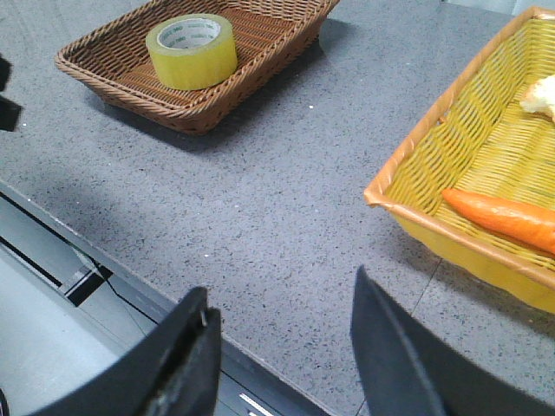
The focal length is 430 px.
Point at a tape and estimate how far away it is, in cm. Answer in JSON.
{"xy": [191, 49], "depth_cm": 51.5}
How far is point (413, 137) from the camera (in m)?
0.367
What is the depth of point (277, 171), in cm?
45.9
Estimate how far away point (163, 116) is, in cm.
44.6
